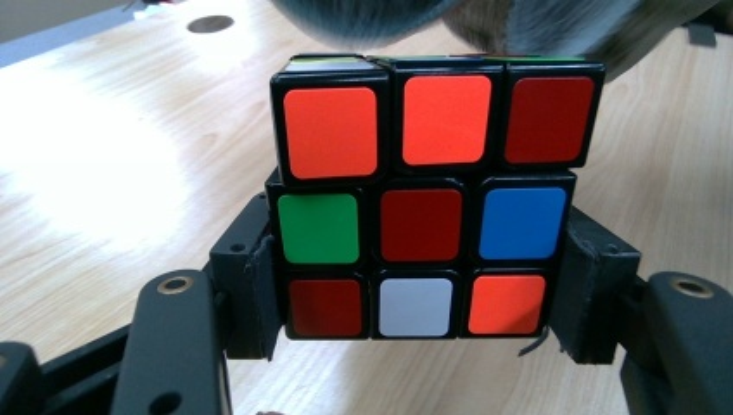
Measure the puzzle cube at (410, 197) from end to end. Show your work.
Real size ≈ 6.1 cm
Opposite edges: (268, 197), (571, 197)
Size in the image = 571 - 268 = 303 px
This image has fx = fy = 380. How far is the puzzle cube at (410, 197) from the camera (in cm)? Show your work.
Depth = focal length · real size / size in the image = 380 · 6.1 / 303 = 7.7 cm
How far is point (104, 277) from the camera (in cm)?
18.7
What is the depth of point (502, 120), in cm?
7.0
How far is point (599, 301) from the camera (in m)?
0.07
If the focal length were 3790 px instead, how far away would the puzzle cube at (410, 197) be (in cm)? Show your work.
Depth = focal length · real size / size in the image = 3790 · 6.1 / 303 = 76.3 cm
